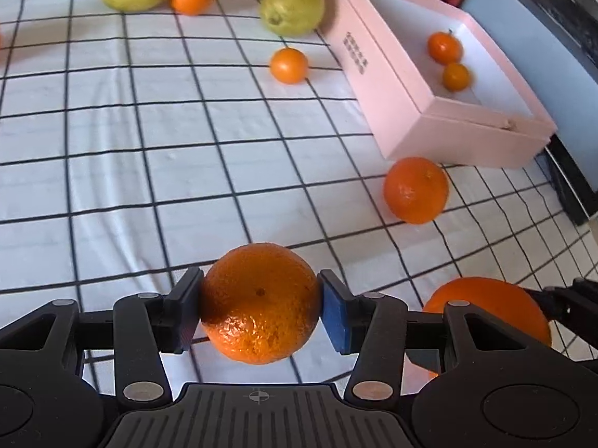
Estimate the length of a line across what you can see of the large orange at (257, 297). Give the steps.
Real size ≈ 4.2 cm
Endpoints: (243, 245), (275, 360)
Size in pixels = sqrt((275 - 243)^2 + (360 - 245)^2) = 119 px
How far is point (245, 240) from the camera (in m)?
0.211
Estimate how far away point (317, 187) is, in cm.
24.9
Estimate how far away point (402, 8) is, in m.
0.381
